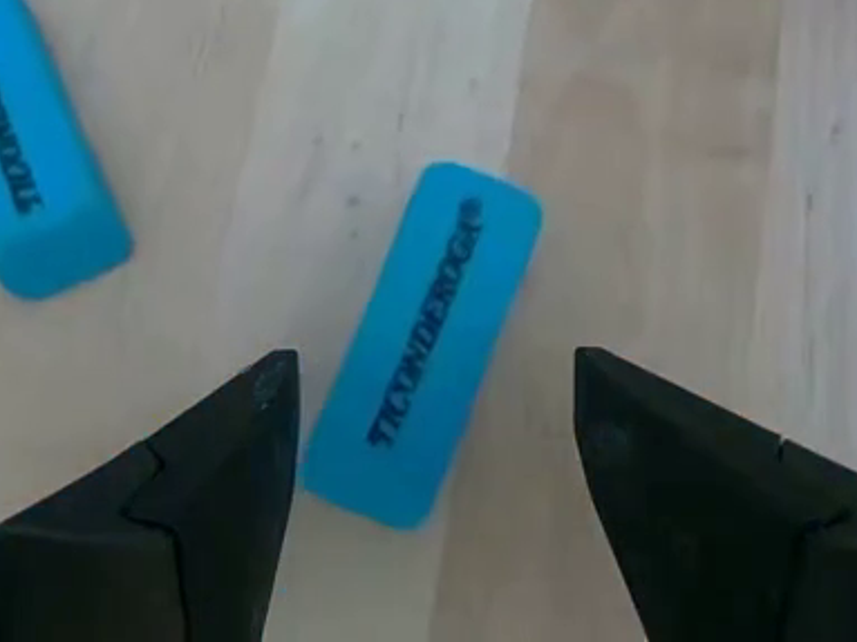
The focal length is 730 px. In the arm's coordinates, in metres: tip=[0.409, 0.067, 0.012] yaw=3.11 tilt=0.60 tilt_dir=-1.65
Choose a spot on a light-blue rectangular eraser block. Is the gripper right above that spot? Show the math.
Light-blue rectangular eraser block: pixel (390, 428)
Where the gripper would land: (431, 374)
Offset right in the picture ≈ -0.007 m
Offset up in the picture ≈ -0.008 m
Picture right, in the arm's axes = (cos(yaw), sin(yaw)) = (cos(3.11), sin(3.11)) = (-1.000, 0.032)
Picture up, in the arm's axes = (-sin(yaw), cos(yaw)) = (-0.032, -1.000)
Move = offset right · picture right + offset up · picture up = -0.007 · (-1.000, 0.032) + (-0.008) · (-0.032, -1.000) = (0.007, 0.008) m
New position = tip + move = (0.409, 0.067) + (0.007, 0.008) = (0.416, 0.075) m
Length of the move = √(0.007² + 0.008²) = 0.011 m
Lined up (within 0.02 m)? 0.011 < 0.02, so yes
